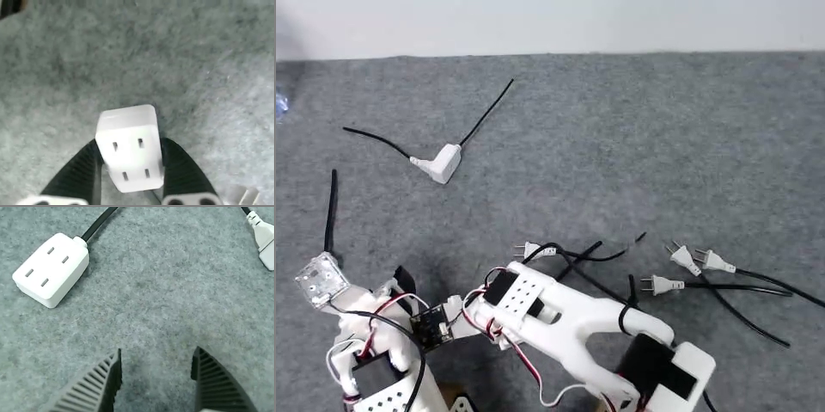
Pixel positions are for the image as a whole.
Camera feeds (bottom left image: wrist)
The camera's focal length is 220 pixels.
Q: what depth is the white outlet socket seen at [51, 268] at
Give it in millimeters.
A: About 139 millimeters.
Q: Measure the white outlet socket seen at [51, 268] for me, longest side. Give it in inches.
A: About 2.0 inches.
